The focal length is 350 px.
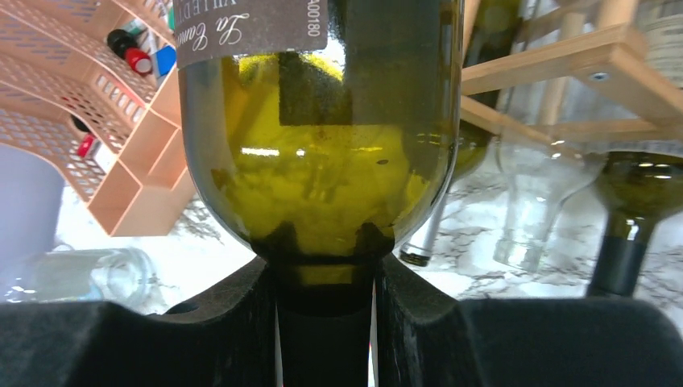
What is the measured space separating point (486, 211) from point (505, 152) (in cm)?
14.2

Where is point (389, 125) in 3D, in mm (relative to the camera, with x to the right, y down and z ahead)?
(9, -14, 69)

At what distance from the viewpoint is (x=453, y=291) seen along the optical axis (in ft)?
1.235

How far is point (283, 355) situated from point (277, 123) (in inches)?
2.91

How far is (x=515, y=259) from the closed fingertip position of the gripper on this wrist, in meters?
0.145

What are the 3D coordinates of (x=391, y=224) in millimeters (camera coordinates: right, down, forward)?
(11, 7, 81)

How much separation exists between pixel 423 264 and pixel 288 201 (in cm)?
25.4

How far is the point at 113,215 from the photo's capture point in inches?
18.75

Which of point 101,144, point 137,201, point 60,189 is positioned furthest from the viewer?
point 60,189

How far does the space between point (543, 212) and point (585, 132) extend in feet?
0.204

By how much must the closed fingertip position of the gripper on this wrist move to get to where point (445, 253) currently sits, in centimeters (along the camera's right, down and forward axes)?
(11.7, 4.4, 23.4)

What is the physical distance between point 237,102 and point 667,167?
298mm

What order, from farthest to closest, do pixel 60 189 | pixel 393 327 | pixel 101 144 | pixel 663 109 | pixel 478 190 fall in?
pixel 60 189
pixel 101 144
pixel 478 190
pixel 663 109
pixel 393 327

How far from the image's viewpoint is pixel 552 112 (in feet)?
0.777

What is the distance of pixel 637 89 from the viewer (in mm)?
152

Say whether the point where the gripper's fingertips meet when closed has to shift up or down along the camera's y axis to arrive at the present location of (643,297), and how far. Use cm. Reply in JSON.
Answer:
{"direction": "down", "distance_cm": 7.5}

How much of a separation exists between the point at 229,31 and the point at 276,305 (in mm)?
76

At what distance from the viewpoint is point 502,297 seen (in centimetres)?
35.9

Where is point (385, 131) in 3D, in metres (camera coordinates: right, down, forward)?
(0.008, -0.013, 0.069)

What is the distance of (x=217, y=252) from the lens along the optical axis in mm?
488

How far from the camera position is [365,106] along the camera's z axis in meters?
0.067

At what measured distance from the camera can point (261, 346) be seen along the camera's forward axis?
8.6cm

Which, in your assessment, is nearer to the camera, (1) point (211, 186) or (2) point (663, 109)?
(1) point (211, 186)

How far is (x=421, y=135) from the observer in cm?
7.3

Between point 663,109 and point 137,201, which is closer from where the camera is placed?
point 663,109

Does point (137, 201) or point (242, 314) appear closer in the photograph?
point (242, 314)

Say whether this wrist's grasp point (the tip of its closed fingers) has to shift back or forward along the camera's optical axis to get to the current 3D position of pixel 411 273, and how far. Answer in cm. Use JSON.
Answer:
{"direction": "back", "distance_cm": 5.1}
